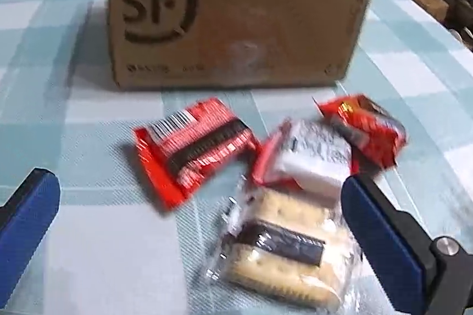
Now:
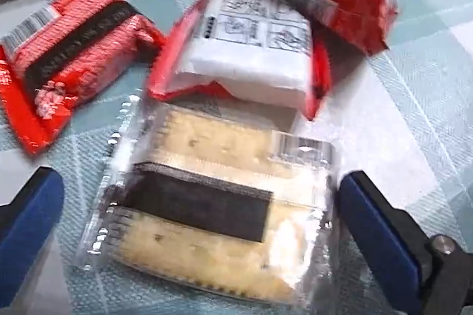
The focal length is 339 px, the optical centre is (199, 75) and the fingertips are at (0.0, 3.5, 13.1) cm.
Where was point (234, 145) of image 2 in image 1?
[303, 215]
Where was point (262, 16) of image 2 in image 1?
[324, 140]
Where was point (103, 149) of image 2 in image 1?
[218, 210]
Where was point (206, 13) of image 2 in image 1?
[291, 135]
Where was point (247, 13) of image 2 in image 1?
[315, 137]
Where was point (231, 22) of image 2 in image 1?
[305, 142]
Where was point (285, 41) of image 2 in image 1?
[336, 157]
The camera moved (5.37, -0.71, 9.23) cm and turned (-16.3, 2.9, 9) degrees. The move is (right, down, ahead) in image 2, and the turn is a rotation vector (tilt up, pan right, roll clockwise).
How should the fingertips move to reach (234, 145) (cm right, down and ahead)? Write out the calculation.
In image 1: (303, 215)
Lens distortion: too large to triangulate
Depth by eye ≈ 12.3 cm
Right of the camera = (x − centre x) × depth ÷ focal length = (234 − 199) × 12.3 ÷ 339 = 1.3 cm
Down from the camera = (y − centre y) × depth ÷ focal length = (145 − 75) × 12.3 ÷ 339 = 2.5 cm
From the fingertips = (right, down, depth) − fingertips = (1.3, 2.5, 12.3) − (0.0, 3.5, 13.1) = (1.3, -1.0, -0.8) cm
If I closed now, would that point be between the fingertips? maybe
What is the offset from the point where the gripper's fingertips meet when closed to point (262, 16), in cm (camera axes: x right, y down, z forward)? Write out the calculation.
In image 1: (324, 140)
Lens distortion: too large to triangulate
Depth by eye ≈ 15.2 cm
Right of the camera = (x − centre x) × depth ÷ focal length = (262 − 199) × 15.2 ÷ 339 = 2.8 cm
Down from the camera = (y − centre y) × depth ÷ focal length = (16 − 75) × 15.2 ÷ 339 = -2.6 cm
From the fingertips = (right, down, depth) − fingertips = (2.8, -2.6, 15.2) − (0.0, 3.5, 13.1) = (2.8, -6.1, 2.1) cm
If I closed now, would that point be between the fingertips? no
